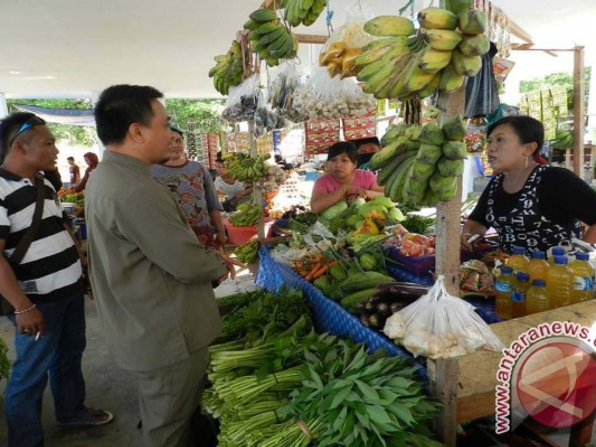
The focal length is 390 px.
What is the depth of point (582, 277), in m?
1.826
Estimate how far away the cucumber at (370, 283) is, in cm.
209.0
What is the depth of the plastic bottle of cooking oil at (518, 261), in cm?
192.3
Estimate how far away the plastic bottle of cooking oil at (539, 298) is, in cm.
181.6
